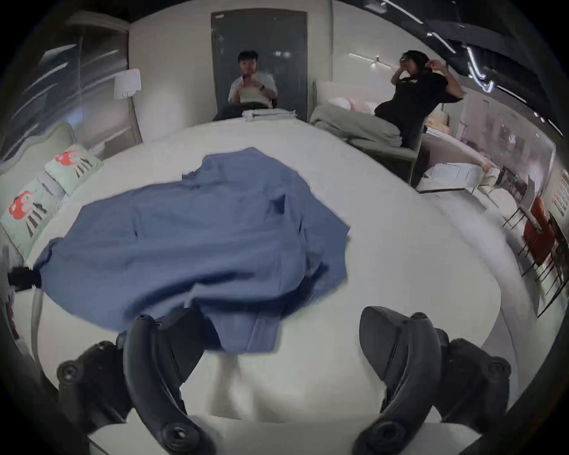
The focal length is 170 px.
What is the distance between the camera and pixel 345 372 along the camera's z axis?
9.9cm

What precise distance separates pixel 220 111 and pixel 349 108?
181.8 cm

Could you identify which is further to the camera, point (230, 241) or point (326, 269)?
point (230, 241)

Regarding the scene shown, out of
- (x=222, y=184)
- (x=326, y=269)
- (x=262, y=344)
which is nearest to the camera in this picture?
(x=262, y=344)

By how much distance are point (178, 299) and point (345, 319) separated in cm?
18.5

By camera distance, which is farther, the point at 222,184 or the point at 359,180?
the point at 359,180

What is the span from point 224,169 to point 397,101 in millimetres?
1089

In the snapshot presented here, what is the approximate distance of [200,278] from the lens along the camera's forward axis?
18.0cm

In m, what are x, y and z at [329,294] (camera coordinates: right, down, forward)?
(0.045, 0.066, 0.158)

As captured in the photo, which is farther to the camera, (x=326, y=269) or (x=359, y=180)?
(x=359, y=180)

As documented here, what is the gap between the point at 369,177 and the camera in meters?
0.330

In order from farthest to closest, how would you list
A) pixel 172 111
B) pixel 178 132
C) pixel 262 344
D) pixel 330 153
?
pixel 172 111, pixel 178 132, pixel 330 153, pixel 262 344

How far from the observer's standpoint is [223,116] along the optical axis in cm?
118.5

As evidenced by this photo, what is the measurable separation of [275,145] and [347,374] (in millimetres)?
518

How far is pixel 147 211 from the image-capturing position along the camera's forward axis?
0.722 ft

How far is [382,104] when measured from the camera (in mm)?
807

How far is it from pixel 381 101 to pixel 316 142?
307.8 cm

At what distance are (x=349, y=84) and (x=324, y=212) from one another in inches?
125.68

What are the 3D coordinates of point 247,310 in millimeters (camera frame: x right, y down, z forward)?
(-41, 90, 171)

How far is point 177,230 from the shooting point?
19.5cm

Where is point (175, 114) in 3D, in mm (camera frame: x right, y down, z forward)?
(-1657, -1717, 1900)

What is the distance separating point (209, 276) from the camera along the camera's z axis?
0.182 m

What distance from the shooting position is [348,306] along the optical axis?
0.466 feet
